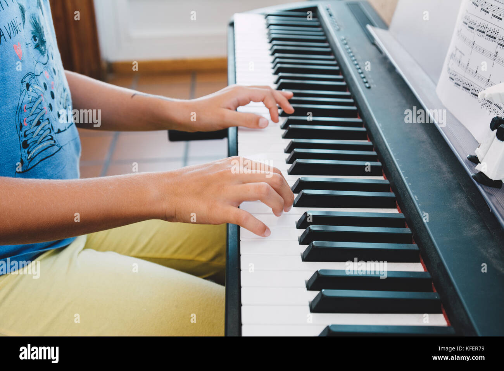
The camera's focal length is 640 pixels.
Roughly how long would you say the black key at pixel (386, 330) is? Answer in cm.

9.3 centimeters

Roughly how long would you say the white key at pixel (329, 317) is? Answer in cm.

14.9 centimeters

Estimate the distance between the camera and the black key at pixel (386, 330). Answer in cm.

44.9 centimeters

How far away does the white key at pixel (329, 317) sit from the point where this was shot? Answer in cm.

46.3 centimeters

